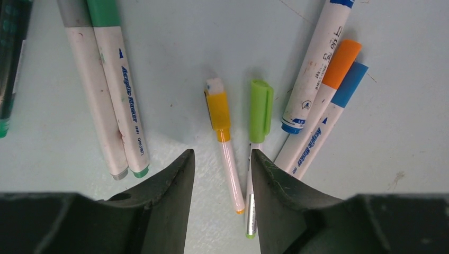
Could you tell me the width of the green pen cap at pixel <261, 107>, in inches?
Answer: 0.6 in
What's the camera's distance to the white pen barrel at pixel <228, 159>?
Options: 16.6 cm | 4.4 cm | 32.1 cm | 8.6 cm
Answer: 16.6 cm
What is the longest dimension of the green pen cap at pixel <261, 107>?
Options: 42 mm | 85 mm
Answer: 42 mm
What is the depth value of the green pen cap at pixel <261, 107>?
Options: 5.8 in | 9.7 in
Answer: 5.8 in
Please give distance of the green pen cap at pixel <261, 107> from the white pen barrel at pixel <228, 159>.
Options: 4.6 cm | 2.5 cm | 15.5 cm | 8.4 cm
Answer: 4.6 cm
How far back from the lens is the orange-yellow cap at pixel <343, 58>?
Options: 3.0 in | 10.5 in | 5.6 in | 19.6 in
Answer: 5.6 in
